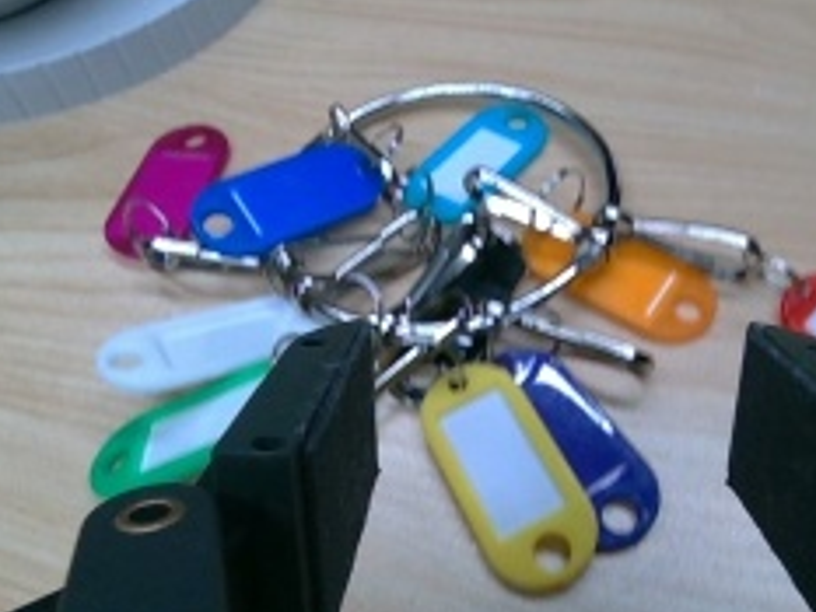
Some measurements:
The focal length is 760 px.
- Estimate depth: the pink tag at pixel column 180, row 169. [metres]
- 0.194 metres, roughly.
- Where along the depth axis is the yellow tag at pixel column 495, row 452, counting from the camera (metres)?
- I'd say 0.148 metres.
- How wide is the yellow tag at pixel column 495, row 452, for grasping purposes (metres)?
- Around 0.021 metres, I'd say.
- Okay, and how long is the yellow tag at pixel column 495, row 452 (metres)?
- Probably 0.047 metres.
